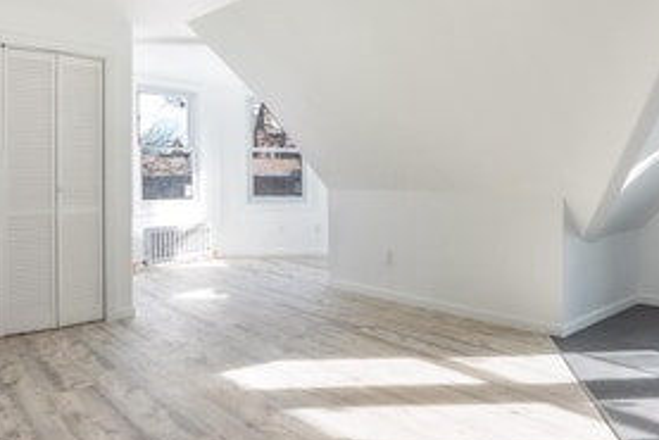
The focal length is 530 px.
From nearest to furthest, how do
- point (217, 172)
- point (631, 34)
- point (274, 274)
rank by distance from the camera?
point (631, 34) → point (274, 274) → point (217, 172)

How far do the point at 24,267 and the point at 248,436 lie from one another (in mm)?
2863

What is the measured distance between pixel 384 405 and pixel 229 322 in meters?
2.19

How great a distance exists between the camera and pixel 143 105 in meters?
7.94

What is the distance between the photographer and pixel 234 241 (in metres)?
8.32

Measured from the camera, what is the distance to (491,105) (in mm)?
3401

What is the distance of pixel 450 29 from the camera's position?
3.07 meters

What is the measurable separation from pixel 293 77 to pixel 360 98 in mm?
640

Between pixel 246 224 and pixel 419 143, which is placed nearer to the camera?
pixel 419 143

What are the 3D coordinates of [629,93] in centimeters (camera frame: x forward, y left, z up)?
(259, -166, 70)

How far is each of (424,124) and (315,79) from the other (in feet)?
3.24

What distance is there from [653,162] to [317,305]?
10.7 feet

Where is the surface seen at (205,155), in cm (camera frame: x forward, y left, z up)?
(824, 159, 98)

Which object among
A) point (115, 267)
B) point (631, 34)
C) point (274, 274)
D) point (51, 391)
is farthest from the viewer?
point (274, 274)

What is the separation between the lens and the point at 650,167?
3.35 meters

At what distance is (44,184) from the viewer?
4.80m

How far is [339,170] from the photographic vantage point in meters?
5.61

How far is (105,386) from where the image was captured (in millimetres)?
3546

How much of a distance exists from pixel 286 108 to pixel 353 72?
1.19 meters

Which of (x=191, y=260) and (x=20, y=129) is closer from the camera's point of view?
(x=20, y=129)

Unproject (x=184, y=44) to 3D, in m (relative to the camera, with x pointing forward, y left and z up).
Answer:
(6.38, 1.48, 2.01)

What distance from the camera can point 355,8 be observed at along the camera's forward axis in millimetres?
3398

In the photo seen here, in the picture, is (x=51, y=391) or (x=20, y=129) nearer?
(x=51, y=391)
